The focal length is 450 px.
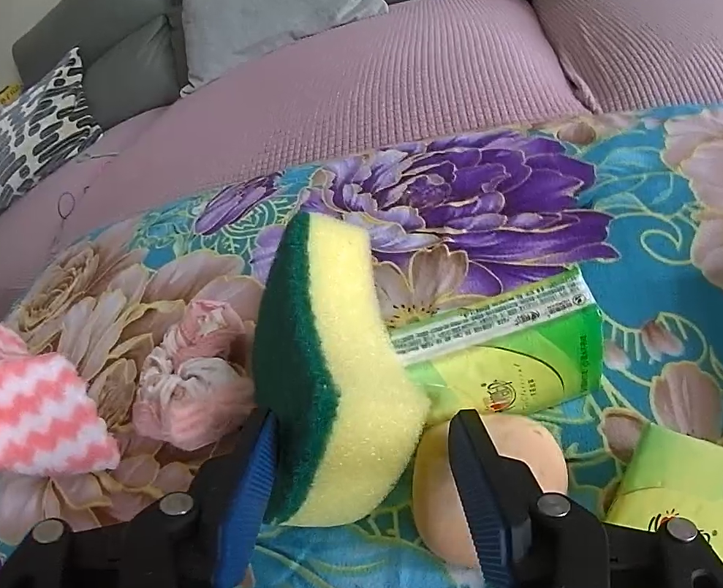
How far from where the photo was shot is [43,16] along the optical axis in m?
1.08

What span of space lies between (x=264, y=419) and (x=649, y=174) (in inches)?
8.53

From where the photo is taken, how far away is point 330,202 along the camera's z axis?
28.3cm

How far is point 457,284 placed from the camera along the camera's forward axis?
7.86 inches

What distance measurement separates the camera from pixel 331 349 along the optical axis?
11.3cm

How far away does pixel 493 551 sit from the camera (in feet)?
0.24

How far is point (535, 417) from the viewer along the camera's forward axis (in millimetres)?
146

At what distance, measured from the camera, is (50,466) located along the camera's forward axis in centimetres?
15.7

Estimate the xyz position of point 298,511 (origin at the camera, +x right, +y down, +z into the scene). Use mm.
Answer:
(-17, 60, 113)

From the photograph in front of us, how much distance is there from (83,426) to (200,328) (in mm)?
76

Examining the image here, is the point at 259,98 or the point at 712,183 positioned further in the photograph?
the point at 259,98

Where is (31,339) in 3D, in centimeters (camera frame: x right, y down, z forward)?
(-30.2, 4.1, 33.0)

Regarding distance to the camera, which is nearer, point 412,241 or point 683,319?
point 683,319

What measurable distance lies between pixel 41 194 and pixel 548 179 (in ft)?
3.42

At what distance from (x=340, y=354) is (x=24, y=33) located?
187.9 centimetres

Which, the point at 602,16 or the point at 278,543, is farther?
the point at 602,16

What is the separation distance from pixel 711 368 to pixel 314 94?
43.0 centimetres

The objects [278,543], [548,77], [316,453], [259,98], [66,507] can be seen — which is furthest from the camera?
[259,98]

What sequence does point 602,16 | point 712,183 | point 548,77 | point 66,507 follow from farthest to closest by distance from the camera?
point 602,16 → point 548,77 → point 66,507 → point 712,183

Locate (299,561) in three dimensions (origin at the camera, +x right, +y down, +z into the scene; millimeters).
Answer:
(-22, 96, 140)

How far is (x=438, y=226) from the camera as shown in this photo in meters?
0.23

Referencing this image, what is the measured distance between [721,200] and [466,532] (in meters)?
0.19

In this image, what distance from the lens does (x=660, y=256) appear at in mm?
164
